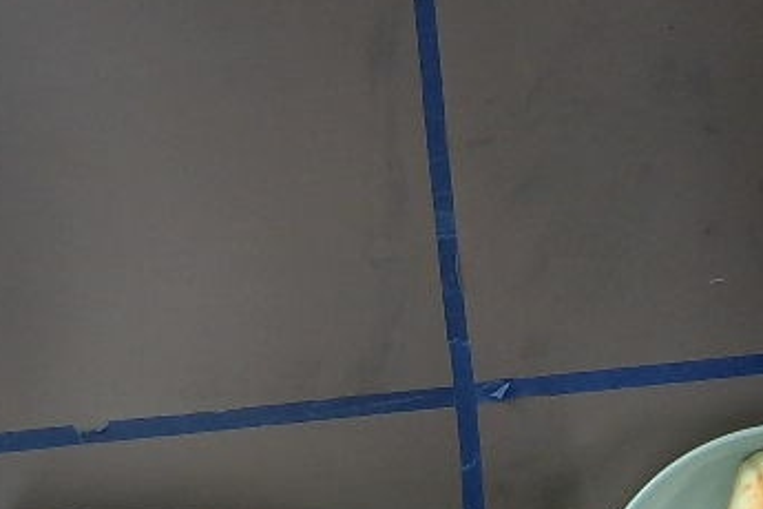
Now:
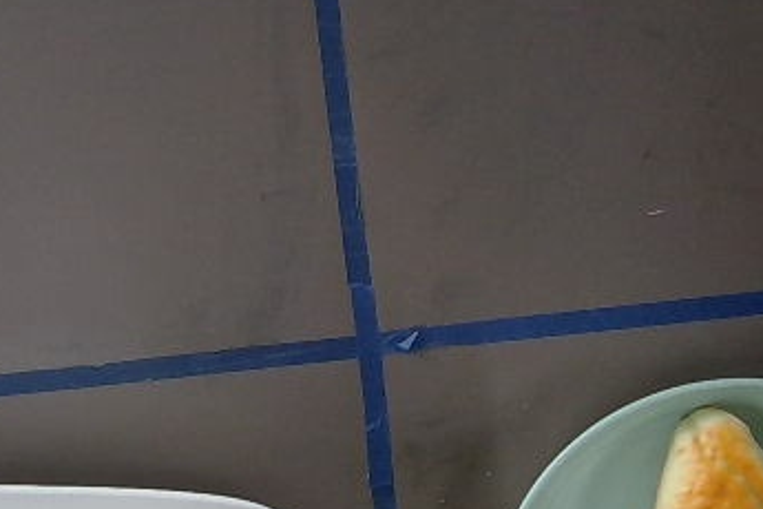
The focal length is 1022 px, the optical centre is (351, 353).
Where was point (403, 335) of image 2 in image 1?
[495, 386]
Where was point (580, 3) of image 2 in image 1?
[650, 102]
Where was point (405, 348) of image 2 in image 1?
[497, 397]
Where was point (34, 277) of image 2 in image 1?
[165, 332]
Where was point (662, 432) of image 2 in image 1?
[727, 472]
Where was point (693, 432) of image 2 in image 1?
[757, 470]
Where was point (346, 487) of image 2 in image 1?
out of view
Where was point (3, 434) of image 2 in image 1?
[129, 475]
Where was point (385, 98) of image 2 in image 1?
[483, 179]
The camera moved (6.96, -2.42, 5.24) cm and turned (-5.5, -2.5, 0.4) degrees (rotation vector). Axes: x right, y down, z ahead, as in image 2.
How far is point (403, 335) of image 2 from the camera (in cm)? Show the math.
Same point in image 1: (495, 386)
Lens distortion: small
Corrected for the turn = (495, 386) rotated by (5.5, 2.5, -0.4) degrees = (541, 286)
Disparity in x = 541 − 403 = 138 px
Pixels from centre = 541 − 351 = 190 px
Depth = (focal length × move right − pixels from centre × move ahead) ÷ disparity = (1022 × 6.96 − 190 × 5.24) ÷ 138 = (7113.12 − 995.6) ÷ 138 = 6117.52 ÷ 138 = 44.3 cm
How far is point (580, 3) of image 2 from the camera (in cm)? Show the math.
Same point in image 1: (650, 102)
Lens distortion: small
Corrected for the turn = (650, 102) rotated by (5.5, 2.5, -0.4) degrees = (706, -12)
Disparity in x = 706 − 580 = 126 px
Pixels from centre = 706 − 351 = 355 px
Depth = (focal length × move right − pixels from centre × move ahead) ÷ disparity = (1022 × 6.96 − 355 × 5.24) ÷ 126 = (7113.12 − 1860.2) ÷ 126 = 5252.92 ÷ 126 = 41.7 cm
